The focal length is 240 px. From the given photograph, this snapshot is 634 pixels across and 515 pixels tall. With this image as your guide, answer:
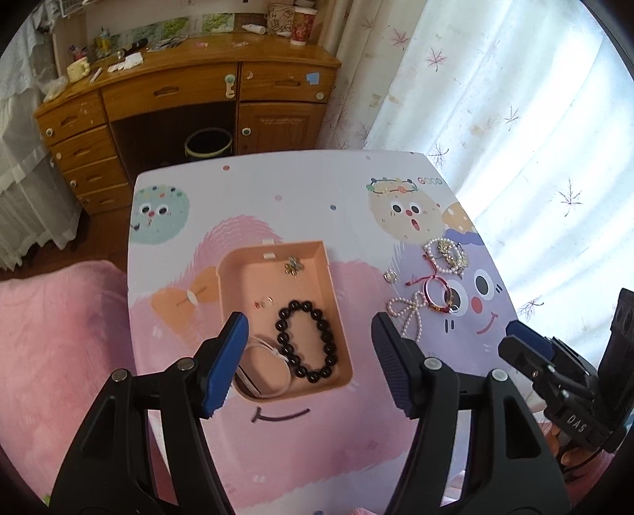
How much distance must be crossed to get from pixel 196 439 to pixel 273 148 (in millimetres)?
1022

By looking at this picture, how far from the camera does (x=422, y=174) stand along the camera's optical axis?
0.511 metres

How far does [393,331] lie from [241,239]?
27.8cm

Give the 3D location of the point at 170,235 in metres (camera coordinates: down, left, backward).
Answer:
(-0.019, 0.203, -0.311)

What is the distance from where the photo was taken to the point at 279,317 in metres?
0.284

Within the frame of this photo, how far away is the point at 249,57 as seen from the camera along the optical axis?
569 mm

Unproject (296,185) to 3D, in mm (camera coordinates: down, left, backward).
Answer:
(-108, 24, -406)

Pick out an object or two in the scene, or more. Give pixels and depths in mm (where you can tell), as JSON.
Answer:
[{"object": "small flower brooch", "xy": [293, 266], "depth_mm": 322}, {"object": "red string bracelet", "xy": [438, 291]}, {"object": "pink blanket", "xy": [52, 337]}, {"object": "bin", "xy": [208, 143], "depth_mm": 1044}, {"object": "peach jewelry box", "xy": [234, 273], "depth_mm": 296}, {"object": "black bead bracelet", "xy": [307, 341]}]

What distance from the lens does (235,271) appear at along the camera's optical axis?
11.78 inches

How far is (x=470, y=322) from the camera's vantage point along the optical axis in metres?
0.343

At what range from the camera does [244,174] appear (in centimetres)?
39.5

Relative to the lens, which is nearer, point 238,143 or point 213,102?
point 213,102

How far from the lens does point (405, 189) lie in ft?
1.530

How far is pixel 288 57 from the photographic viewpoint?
2.000 ft

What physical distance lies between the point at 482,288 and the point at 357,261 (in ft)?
0.902

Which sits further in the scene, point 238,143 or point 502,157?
point 238,143

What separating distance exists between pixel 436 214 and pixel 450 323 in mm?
228

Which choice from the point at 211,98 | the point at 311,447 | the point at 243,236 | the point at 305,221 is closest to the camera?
the point at 311,447
